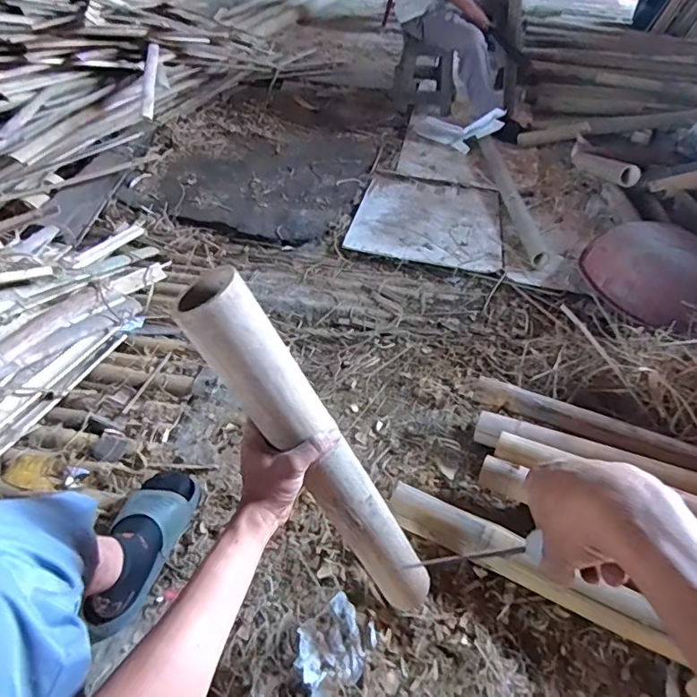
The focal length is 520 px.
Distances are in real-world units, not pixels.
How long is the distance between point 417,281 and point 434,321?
17.7 centimetres

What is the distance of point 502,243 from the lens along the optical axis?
1714 millimetres

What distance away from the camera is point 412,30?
245.0 centimetres

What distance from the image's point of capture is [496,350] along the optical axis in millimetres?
1340

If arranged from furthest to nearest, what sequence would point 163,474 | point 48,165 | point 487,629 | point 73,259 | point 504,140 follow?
point 504,140
point 48,165
point 73,259
point 163,474
point 487,629

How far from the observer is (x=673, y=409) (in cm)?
104.9

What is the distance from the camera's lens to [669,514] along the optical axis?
1.021ft

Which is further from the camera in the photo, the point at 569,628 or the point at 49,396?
the point at 49,396

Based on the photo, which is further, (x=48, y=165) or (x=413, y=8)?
(x=413, y=8)

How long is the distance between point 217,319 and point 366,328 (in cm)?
91.0

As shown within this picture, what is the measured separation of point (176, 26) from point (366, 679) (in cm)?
232.7

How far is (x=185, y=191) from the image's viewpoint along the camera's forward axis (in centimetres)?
182.8

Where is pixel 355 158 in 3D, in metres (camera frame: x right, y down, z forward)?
(0.028, -0.794, 2.154)

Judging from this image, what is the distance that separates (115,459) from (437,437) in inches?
26.51

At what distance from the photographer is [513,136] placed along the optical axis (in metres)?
2.396

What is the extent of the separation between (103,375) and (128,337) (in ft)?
0.427

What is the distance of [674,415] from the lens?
41.19 inches

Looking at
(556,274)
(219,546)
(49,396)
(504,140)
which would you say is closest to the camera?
(219,546)

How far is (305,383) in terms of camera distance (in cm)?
56.7

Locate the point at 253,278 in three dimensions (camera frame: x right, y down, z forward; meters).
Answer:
(-0.282, -0.208, 1.527)

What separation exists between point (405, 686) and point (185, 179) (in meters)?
1.727

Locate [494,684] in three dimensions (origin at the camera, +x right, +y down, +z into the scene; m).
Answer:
(0.213, 0.488, 0.750)
